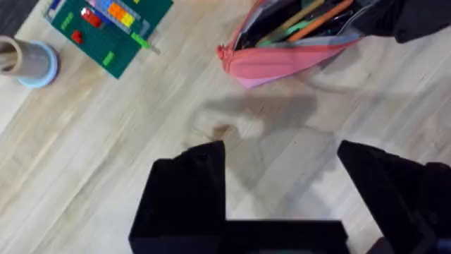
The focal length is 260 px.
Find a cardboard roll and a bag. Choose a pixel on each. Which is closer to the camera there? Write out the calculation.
Cardboard roll: at (25, 60), depth ~ 39.3 cm
Bag: at (281, 60), depth ~ 33.8 cm
Comparison: 33.8 < 39.3
Closer to the camera: bag
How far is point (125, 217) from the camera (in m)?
0.441
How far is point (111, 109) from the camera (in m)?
0.443
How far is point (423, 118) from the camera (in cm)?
38.6
